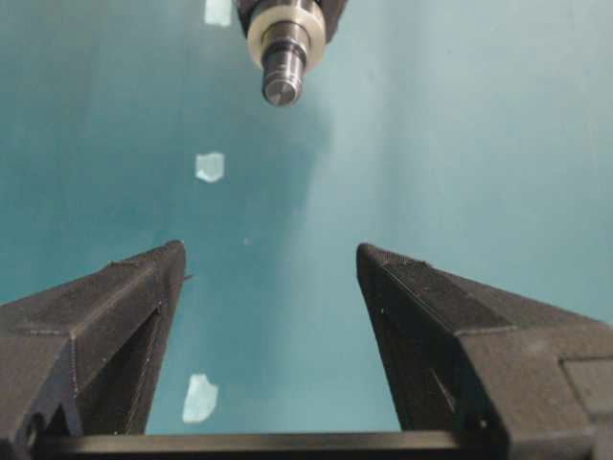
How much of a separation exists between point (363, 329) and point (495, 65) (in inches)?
5.81

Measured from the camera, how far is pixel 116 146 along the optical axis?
25.7 centimetres

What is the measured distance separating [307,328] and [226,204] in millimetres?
62

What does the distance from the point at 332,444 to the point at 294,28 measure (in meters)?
0.120

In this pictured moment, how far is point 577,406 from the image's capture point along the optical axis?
70 mm

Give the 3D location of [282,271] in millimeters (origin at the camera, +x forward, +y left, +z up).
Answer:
(250, 6, -19)

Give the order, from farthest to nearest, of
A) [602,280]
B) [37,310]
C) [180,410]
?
1. [602,280]
2. [180,410]
3. [37,310]

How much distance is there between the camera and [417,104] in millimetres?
285

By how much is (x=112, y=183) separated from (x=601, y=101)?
0.238 metres

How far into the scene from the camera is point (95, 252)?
0.797 feet

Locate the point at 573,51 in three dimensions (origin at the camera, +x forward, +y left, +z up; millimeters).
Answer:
(308, -141, 89)

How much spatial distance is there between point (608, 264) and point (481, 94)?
3.87 inches

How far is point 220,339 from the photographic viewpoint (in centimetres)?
23.7

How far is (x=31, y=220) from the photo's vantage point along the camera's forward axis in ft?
0.799

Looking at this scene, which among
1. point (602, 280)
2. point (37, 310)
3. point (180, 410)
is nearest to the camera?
point (37, 310)

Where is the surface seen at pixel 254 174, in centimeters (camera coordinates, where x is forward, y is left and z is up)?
(26.2, 1.8, 2.2)

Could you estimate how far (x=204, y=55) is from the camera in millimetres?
274

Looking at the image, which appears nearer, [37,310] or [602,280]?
[37,310]

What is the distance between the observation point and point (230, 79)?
27.4 centimetres

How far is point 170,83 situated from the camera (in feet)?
0.880

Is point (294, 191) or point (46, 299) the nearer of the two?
point (46, 299)

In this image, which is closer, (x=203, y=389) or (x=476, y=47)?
(x=203, y=389)

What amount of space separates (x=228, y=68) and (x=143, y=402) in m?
0.183
